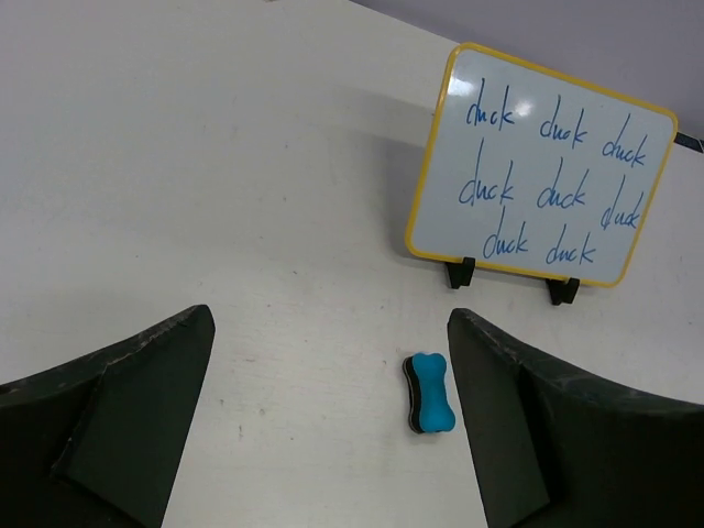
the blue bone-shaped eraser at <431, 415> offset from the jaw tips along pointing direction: 0.063 metres
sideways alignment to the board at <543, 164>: right: 0.217 metres
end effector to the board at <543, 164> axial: 0.297 metres
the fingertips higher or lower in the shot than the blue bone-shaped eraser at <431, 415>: higher
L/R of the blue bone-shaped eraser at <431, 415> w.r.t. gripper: right
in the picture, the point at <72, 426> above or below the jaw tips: below
